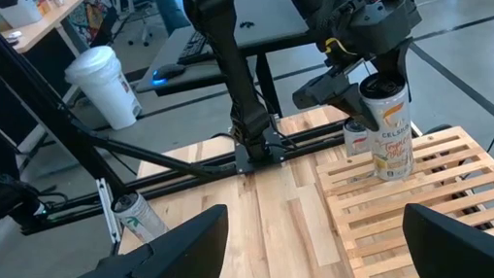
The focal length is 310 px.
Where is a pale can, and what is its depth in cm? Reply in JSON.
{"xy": [387, 130], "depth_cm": 39.6}
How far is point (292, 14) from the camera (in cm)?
114.7
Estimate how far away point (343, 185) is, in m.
0.485
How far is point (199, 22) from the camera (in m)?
0.533
